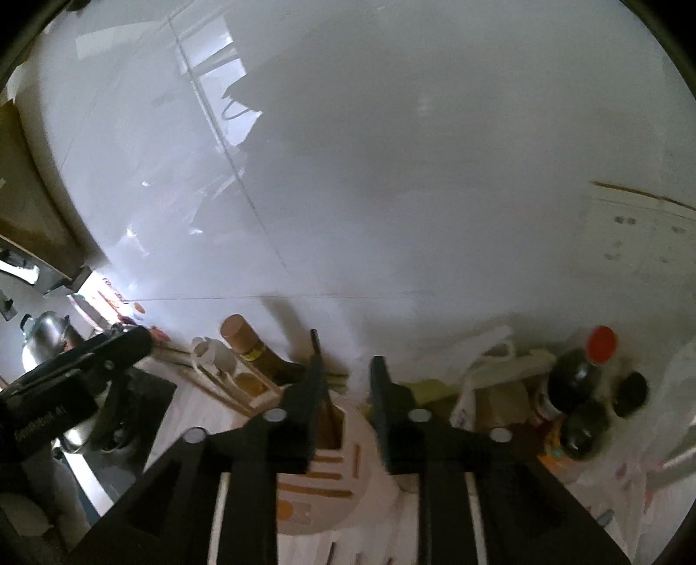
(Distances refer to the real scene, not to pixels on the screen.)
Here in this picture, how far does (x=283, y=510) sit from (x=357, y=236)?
0.751 feet

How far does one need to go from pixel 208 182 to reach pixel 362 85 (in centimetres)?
15.7

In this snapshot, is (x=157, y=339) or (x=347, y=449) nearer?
(x=347, y=449)

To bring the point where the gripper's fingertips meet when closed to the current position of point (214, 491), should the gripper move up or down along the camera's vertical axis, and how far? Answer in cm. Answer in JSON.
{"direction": "down", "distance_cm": 2.1}

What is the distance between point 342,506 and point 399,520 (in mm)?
206

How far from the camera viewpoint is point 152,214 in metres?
0.24

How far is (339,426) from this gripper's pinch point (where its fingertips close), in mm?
119

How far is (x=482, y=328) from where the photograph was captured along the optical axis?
0.25 meters

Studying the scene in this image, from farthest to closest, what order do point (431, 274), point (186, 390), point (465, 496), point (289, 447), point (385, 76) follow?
point (186, 390) → point (431, 274) → point (385, 76) → point (289, 447) → point (465, 496)

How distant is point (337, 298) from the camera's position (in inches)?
10.75

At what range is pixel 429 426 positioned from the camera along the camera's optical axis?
2.89 inches

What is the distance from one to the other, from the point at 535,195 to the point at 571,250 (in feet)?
0.22

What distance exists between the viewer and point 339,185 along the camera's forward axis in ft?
0.60

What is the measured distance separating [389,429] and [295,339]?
0.29m

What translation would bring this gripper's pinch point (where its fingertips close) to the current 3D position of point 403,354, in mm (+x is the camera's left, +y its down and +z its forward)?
(-64, 37, 187)

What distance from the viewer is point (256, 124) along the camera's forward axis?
0.16 meters

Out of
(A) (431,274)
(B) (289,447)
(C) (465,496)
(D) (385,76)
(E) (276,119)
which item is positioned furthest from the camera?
(A) (431,274)

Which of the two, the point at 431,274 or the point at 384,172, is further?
the point at 431,274

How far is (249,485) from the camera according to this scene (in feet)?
0.16

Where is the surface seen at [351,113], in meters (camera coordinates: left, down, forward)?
(-0.001, -0.113, 0.141)

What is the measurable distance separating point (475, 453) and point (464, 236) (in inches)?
6.45

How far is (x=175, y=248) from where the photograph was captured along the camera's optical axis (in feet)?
0.92

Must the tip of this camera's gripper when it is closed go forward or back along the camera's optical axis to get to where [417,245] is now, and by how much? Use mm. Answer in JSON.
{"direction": "forward", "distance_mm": 77}

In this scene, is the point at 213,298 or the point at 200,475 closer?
the point at 200,475

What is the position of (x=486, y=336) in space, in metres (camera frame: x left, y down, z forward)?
(-0.132, 0.041, 0.233)

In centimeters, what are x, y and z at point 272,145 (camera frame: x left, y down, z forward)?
(5.6, -10.8, 16.8)

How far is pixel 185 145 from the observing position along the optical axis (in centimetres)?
17.5
